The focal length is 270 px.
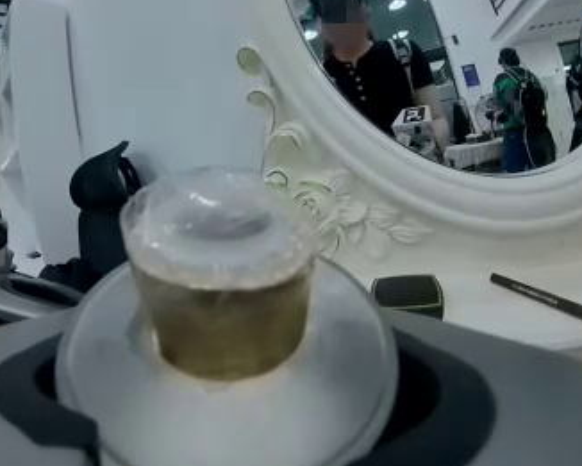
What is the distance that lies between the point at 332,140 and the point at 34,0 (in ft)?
4.32

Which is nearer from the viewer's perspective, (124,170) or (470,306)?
(470,306)

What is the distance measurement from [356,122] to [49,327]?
298 mm

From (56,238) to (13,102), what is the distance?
52.1 cm

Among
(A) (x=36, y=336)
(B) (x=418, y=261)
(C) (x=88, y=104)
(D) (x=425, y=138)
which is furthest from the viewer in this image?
(C) (x=88, y=104)

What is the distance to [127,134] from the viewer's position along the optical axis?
2.046 ft

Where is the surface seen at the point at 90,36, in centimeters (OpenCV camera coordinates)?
(-67.5, -65.4, 59.7)

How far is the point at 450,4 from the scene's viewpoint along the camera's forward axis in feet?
0.74

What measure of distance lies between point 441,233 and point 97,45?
3.379 ft

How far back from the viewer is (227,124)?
1.488 ft

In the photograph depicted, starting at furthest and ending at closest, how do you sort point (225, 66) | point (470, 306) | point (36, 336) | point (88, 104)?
1. point (88, 104)
2. point (225, 66)
3. point (470, 306)
4. point (36, 336)

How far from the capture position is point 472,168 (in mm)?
263

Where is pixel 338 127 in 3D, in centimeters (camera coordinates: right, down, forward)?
(5.5, -11.2, 28.2)

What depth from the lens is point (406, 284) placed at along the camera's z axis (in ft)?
0.90

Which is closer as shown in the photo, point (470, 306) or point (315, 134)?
point (470, 306)

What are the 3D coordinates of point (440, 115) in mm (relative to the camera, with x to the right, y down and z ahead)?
(170, -121, 270)

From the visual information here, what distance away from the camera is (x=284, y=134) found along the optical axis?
315mm

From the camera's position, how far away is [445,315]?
0.24 m

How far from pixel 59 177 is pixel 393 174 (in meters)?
1.05

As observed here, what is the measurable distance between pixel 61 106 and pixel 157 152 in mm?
610

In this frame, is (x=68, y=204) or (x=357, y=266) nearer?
(x=357, y=266)

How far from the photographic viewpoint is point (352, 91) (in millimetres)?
278

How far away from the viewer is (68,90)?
2.363 ft
